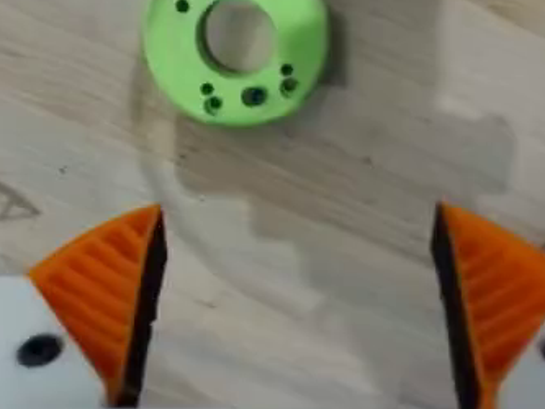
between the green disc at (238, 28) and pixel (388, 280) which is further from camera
Pixel (388, 280) is more distant.
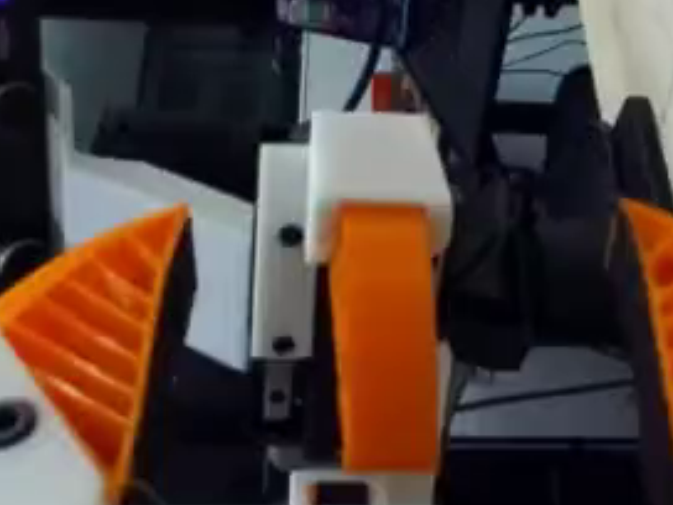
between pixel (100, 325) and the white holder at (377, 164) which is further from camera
The white holder at (377, 164) is more distant.
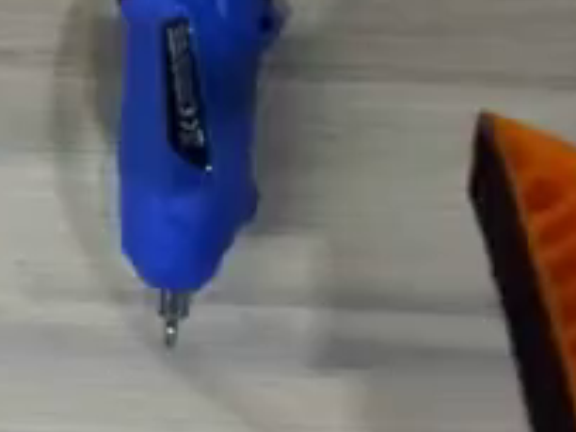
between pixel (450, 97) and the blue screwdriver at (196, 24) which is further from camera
Pixel (450, 97) is more distant.
